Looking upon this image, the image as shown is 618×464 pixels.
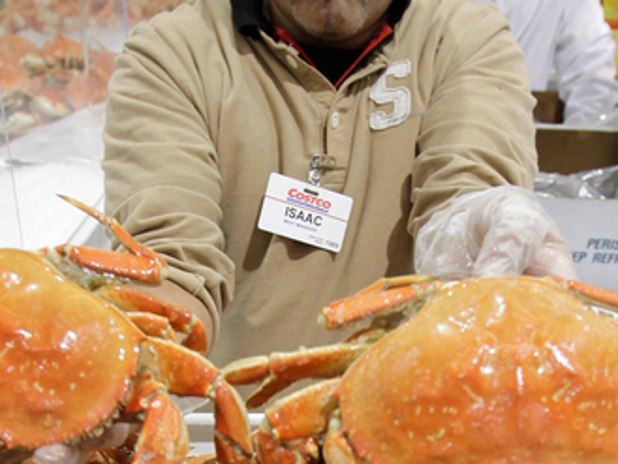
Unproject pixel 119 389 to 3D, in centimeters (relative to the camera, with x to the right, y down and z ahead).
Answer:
(-21, 17, 72)

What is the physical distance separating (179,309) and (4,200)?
1.63m

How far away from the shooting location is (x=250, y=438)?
77 centimetres

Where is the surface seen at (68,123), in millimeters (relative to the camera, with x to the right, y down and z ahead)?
(-1232, -566, 3116)

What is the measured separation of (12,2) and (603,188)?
2.98 meters

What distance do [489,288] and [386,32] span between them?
0.92 metres

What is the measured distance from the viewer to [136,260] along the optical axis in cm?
84

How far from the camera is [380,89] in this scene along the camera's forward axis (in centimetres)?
150

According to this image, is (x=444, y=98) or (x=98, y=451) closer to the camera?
(x=98, y=451)

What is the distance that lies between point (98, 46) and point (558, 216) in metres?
2.58

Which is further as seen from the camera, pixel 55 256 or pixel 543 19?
pixel 543 19

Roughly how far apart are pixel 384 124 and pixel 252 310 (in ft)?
1.86

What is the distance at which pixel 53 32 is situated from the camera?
127 inches

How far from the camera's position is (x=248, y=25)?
1471 millimetres

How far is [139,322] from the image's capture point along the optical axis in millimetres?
811

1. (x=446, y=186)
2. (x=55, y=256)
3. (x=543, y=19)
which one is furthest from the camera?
(x=543, y=19)

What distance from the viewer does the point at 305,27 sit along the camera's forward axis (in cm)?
145

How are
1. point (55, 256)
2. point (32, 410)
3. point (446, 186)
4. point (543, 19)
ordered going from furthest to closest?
point (543, 19) → point (446, 186) → point (55, 256) → point (32, 410)

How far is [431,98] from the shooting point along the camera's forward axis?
61.0 inches

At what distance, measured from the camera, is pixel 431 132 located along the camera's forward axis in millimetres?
1477

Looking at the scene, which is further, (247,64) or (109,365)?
(247,64)

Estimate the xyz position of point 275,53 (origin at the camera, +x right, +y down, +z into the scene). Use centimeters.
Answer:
(-9, -45, 150)

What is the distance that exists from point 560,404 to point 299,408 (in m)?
0.29
